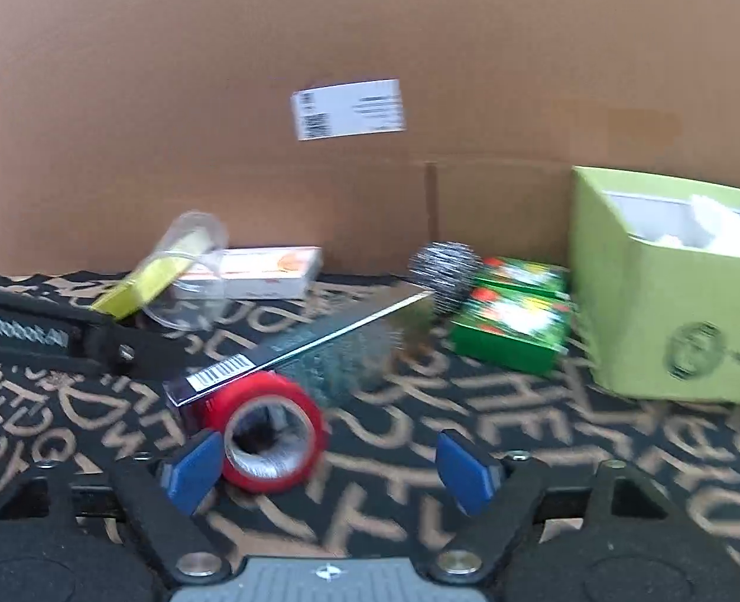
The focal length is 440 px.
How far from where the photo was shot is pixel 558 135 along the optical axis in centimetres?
29.1

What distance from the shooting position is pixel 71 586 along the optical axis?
0.04 meters

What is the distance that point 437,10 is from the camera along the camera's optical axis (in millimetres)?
261

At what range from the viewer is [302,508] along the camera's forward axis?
15.9 centimetres

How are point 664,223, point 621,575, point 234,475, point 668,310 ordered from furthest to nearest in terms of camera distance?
point 664,223 → point 668,310 → point 234,475 → point 621,575

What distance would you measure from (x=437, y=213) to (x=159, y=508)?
30.5 cm

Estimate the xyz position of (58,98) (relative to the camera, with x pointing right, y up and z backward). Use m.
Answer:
(-0.307, 0.214, -0.327)

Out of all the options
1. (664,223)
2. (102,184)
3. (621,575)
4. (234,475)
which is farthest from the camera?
(102,184)

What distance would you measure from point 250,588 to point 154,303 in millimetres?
278

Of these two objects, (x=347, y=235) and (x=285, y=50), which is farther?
(x=347, y=235)

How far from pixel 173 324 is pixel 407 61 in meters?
0.25

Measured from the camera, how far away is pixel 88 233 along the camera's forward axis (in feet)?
1.29

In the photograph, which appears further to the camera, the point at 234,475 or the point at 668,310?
the point at 668,310

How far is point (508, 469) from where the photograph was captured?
0.09 meters

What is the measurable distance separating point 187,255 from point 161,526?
11.04 inches

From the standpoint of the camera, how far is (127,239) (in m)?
0.39

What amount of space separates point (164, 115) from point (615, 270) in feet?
1.17

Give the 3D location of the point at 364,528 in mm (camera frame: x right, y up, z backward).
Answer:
(0, -85, -149)

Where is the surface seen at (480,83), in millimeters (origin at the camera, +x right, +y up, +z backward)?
(82, 157, -284)

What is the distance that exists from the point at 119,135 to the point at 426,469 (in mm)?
378

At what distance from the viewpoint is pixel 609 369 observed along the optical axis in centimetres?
20.5

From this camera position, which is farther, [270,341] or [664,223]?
[664,223]

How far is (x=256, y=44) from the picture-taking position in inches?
11.40
